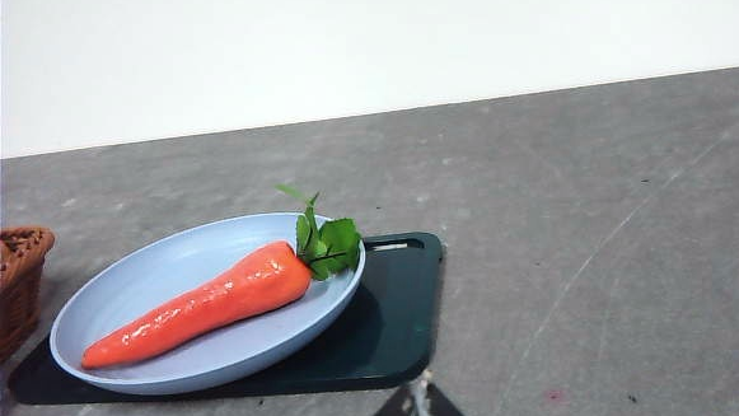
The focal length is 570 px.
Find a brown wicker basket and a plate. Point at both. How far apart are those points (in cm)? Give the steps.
Brown wicker basket: at (23, 244), depth ≈ 40.8 cm
Plate: at (179, 262), depth ≈ 43.6 cm
Offset in the image plane ≈ 9.9 cm
Depth offset = 43.6 - 40.8 = 2.8 cm
Total distance = sqrt(offset in the image plane^2 + depth offset^2) = sqrt(9.9^2 + 2.8^2) = 10.3 cm
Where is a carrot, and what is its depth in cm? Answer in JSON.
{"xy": [272, 276], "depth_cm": 35.9}
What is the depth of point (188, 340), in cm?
35.6
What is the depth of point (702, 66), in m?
0.683
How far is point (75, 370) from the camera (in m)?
0.312
